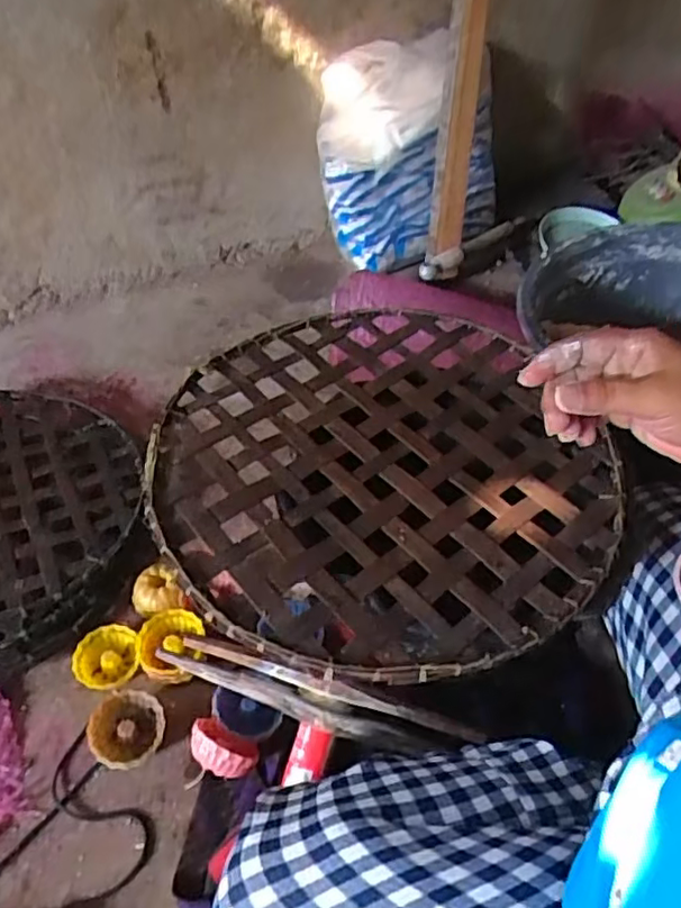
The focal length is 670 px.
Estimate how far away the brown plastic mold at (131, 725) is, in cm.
60.0
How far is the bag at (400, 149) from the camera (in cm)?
104.1
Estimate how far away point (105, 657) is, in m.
0.639
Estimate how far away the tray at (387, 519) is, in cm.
55.5
